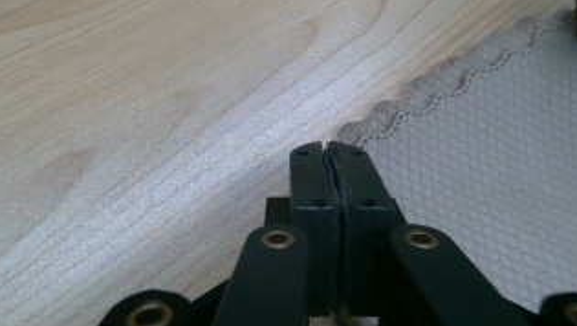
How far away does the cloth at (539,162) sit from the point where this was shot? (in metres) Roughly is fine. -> The camera is 0.11 m from the cloth at (539,162).
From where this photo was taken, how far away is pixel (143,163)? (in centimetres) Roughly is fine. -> 11 cm.
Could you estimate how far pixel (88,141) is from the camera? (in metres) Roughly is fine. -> Pixel (88,141) sits about 0.11 m away.
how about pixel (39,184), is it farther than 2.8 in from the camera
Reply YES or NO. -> YES.
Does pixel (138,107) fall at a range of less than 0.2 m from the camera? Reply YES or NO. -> YES.
